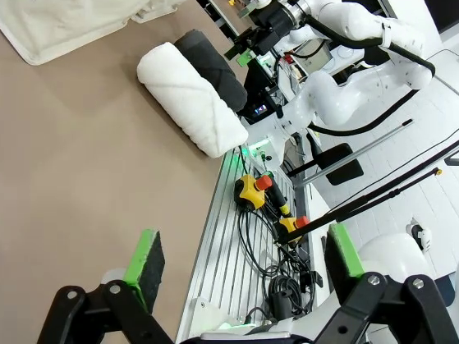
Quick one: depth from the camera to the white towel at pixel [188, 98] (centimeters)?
45.9 cm
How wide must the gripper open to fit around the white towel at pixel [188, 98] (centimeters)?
8.4 cm
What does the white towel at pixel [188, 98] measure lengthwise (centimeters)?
20.9 cm
